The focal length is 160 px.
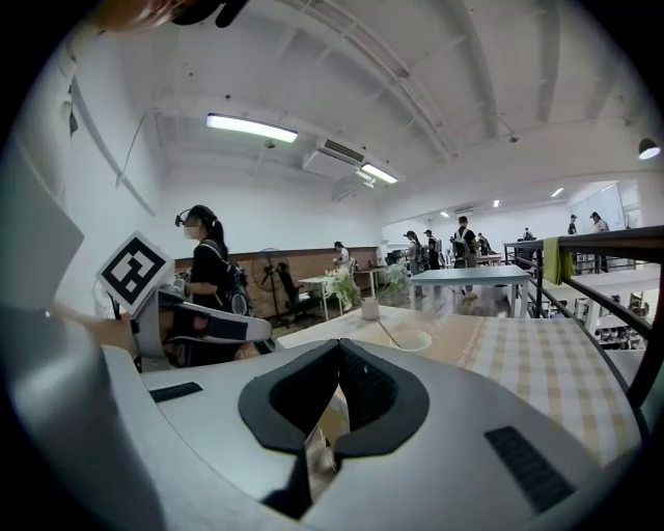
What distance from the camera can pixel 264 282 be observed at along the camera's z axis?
2.186m

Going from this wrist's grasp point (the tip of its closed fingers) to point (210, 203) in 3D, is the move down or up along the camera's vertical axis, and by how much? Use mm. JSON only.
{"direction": "up", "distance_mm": 950}

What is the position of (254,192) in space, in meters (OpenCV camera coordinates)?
(-1.368, -1.184, 2.248)

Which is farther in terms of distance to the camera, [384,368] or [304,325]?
[304,325]

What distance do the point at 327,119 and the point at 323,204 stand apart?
1592 mm

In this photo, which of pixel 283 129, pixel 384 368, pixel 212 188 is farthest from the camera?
pixel 212 188

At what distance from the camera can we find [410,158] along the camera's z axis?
259.2cm

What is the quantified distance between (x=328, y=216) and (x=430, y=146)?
2.420 metres

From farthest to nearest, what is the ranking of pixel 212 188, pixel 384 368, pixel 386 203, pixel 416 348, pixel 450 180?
pixel 386 203
pixel 450 180
pixel 212 188
pixel 416 348
pixel 384 368

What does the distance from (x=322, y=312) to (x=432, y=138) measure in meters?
3.446

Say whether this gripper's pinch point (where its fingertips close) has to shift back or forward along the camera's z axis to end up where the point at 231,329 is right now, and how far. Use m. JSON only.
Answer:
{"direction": "forward", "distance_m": 0.032}

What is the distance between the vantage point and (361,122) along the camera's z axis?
5.851 feet

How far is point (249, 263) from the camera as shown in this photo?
2.213 m

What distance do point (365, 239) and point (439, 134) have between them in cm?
265.2

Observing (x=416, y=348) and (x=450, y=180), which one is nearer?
(x=416, y=348)

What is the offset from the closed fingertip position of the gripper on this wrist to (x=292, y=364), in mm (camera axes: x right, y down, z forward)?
(-17, -1, -35)

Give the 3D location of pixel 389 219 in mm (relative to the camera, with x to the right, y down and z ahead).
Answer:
(1336, -1172, 3857)

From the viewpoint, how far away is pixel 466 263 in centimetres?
195.8

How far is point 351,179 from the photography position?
2995mm

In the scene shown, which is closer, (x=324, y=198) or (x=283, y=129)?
(x=283, y=129)

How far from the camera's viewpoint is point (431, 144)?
2174 mm

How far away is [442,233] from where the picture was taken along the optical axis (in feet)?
11.847

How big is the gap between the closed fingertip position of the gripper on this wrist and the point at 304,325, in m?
2.230

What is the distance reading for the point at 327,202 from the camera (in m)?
3.136

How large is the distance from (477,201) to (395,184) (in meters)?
1.902

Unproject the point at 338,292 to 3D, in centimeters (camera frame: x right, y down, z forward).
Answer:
(0.3, 12.4, 66.8)

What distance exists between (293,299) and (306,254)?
3.390 ft
